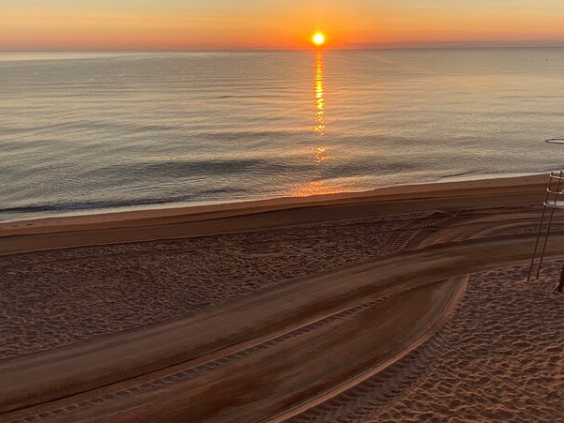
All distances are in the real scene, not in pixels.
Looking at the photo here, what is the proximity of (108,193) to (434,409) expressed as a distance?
92.7ft

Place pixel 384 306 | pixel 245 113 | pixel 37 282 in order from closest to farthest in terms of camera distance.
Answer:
pixel 384 306 < pixel 37 282 < pixel 245 113

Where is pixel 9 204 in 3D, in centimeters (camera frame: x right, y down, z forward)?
(-1534, -49, 3376)

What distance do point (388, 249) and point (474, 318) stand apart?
6.47 m

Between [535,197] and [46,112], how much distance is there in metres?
64.9

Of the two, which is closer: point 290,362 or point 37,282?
point 290,362

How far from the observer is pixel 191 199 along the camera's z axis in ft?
113

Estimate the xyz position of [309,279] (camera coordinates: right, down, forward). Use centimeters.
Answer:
(89, 212, 1888)

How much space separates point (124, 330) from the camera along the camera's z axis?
15.8 metres

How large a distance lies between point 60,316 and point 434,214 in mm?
16416

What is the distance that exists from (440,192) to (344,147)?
64.8 ft

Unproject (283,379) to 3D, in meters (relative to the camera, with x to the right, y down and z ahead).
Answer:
(0.06, 3.54, 12.99)

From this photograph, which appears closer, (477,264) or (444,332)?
(444,332)

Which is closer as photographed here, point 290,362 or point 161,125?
point 290,362

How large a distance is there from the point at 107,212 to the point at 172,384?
20.2 m

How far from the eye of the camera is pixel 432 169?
4128cm

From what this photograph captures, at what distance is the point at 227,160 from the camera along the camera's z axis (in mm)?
44858

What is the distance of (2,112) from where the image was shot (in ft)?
252

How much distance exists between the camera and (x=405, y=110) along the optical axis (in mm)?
76258

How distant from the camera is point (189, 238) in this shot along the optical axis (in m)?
24.3

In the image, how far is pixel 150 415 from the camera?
1194cm

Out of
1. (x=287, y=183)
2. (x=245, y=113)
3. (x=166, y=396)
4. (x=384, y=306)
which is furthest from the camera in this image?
(x=245, y=113)

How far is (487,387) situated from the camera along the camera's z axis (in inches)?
477
